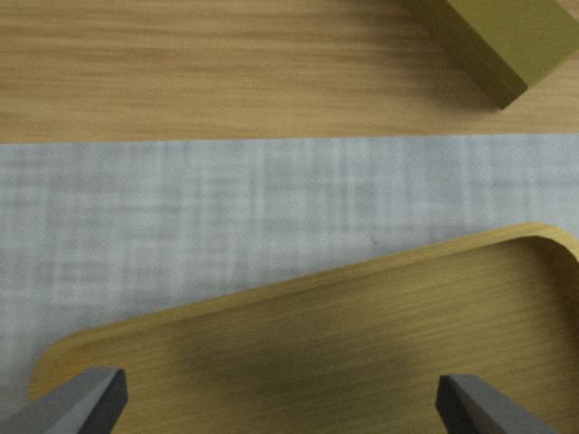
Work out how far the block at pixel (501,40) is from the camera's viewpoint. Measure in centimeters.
12.5 cm
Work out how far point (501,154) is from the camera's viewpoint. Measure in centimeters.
13.7 cm
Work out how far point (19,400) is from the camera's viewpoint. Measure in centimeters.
13.3 cm
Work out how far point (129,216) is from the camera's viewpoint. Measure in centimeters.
14.1 cm
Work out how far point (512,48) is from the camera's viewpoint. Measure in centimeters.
12.5 cm
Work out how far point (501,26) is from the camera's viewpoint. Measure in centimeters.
12.6 cm
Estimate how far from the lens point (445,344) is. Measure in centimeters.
12.6 cm
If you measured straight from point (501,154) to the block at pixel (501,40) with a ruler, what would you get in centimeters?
3.8 cm
